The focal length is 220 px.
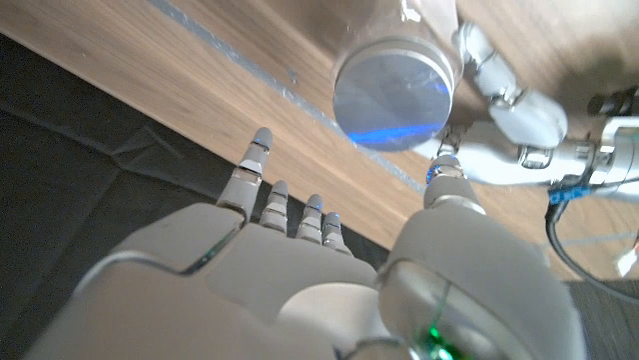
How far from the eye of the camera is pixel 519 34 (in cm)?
19.4

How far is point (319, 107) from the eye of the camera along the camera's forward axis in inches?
11.30

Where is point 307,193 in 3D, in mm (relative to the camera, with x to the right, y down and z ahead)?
(-16, 15, 432)

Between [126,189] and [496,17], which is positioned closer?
[496,17]

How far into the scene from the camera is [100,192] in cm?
34.1

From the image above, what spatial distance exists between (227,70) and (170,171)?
0.721 ft

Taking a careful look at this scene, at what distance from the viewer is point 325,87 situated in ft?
0.871

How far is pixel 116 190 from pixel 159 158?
0.076 meters

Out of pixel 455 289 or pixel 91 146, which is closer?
pixel 455 289

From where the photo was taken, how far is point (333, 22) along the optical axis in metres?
0.213

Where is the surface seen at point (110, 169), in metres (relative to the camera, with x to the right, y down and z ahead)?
(-0.330, -0.024, 0.356)

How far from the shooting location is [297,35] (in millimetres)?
228

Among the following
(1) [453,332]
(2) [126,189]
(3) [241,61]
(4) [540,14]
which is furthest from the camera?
(2) [126,189]

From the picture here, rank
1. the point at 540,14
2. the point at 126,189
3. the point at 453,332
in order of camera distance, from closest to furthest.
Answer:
1. the point at 453,332
2. the point at 540,14
3. the point at 126,189

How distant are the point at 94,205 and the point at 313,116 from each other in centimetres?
34.9

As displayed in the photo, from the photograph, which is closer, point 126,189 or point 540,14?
point 540,14

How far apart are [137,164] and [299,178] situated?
27.4cm

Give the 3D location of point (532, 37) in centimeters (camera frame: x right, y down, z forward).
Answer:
(19.0, -12.0, 19.4)

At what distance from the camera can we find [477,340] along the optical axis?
4.4 cm

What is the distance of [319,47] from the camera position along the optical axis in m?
0.232

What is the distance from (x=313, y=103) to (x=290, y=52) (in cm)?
6.1

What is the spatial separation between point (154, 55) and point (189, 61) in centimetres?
4.4

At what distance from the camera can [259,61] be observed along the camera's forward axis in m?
0.255
